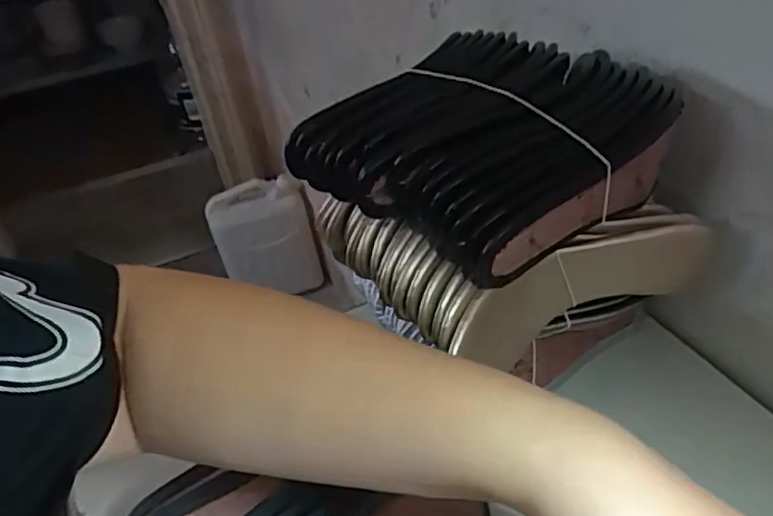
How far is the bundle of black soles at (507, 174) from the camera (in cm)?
43.5
